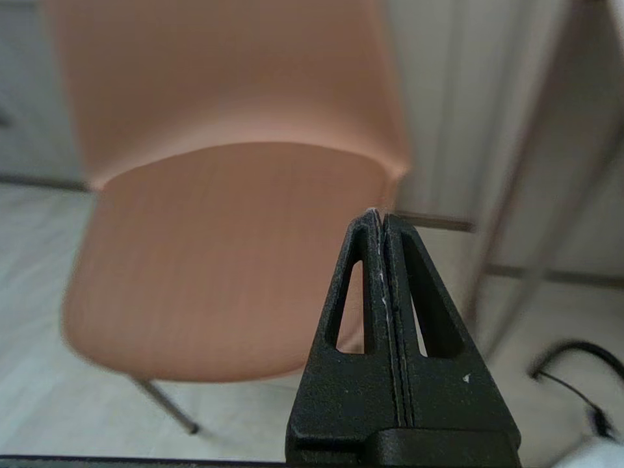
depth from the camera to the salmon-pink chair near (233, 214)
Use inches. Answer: I'd say 23.8 inches.
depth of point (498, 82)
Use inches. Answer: I'd say 26.3 inches.
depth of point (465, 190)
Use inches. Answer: I'd say 36.2 inches.
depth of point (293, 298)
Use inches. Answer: I'd say 20.5 inches.
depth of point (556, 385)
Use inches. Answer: I'd say 32.3 inches.
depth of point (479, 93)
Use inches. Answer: I'd say 27.3 inches.
